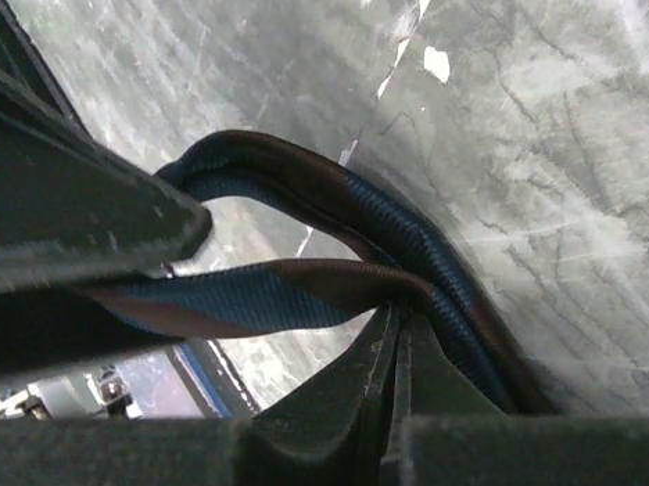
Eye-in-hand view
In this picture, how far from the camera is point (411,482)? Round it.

approx. 3 cm

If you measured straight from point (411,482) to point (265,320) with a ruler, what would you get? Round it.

approx. 11 cm

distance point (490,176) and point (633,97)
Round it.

approx. 4 cm

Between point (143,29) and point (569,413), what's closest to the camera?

point (569,413)

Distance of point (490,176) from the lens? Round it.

approx. 11 cm

